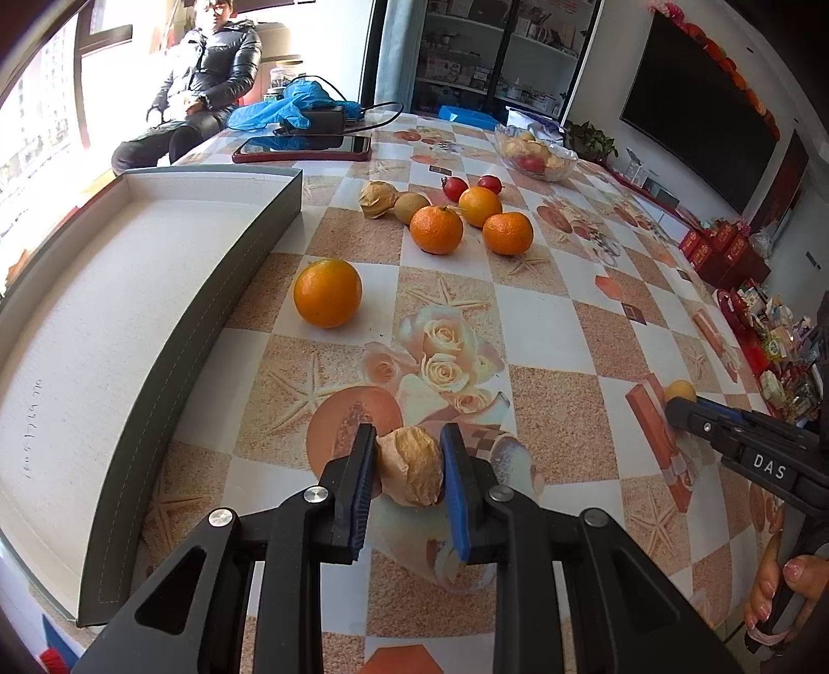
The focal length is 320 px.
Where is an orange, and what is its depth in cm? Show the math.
Position in the image: (329, 286)
Opposite edges: (293, 293), (361, 293)
Apparent span = 361 - 293 = 68 px
Physical span ~ 3.3 cm
Distance from the camera = focal length * physical span / apparent span = 320 * 3.3 / 68 = 15.5 cm
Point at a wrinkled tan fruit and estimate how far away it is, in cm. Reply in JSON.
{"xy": [410, 202], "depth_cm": 21.0}
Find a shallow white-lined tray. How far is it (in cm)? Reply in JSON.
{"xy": [136, 347], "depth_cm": 12.6}
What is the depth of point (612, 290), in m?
0.232
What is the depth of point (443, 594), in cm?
9.5
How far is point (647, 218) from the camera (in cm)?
38.5
